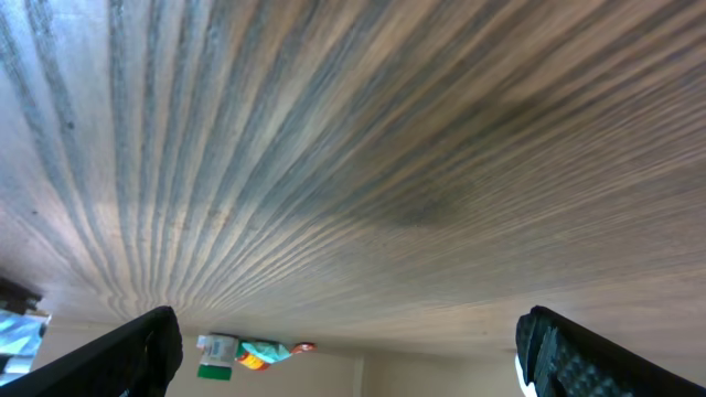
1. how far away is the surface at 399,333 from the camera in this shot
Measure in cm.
Approximately 44.1 centimetres.
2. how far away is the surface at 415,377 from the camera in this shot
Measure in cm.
Approximately 84.6 centimetres.
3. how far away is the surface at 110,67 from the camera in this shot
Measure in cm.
Approximately 7.7 centimetres.
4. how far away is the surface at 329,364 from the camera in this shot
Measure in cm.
Approximately 100.0 centimetres.
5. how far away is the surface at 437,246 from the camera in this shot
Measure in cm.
Approximately 15.7 centimetres.
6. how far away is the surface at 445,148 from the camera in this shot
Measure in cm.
Approximately 9.3 centimetres.
